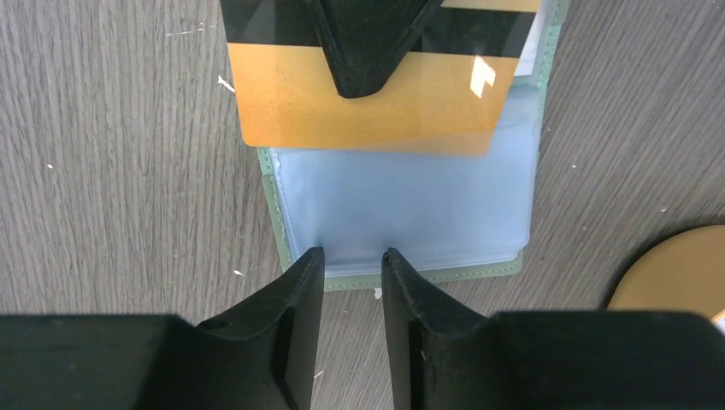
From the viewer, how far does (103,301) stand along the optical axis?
0.527 feet

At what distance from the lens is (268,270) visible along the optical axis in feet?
0.523

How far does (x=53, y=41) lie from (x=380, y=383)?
0.201 meters

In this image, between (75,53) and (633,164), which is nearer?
(75,53)

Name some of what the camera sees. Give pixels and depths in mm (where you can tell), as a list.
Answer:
- dark band (466, 32)
- open sage-green folding wallet (411, 206): 141 mm

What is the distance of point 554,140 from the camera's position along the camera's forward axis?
141mm

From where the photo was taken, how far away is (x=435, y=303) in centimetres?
8.6

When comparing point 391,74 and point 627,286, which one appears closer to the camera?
point 391,74

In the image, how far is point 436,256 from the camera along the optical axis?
152 mm

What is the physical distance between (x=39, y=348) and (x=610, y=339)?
1.98 inches

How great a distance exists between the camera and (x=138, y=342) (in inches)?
1.27

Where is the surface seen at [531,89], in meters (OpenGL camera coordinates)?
(0.059, 0.041, -0.126)

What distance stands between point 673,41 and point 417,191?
102 mm

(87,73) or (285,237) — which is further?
(285,237)

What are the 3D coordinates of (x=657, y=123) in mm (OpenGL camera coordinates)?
(116, 33, -141)

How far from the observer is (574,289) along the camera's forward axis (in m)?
0.180

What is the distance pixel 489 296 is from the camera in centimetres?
17.8

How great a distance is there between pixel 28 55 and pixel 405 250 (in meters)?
0.143
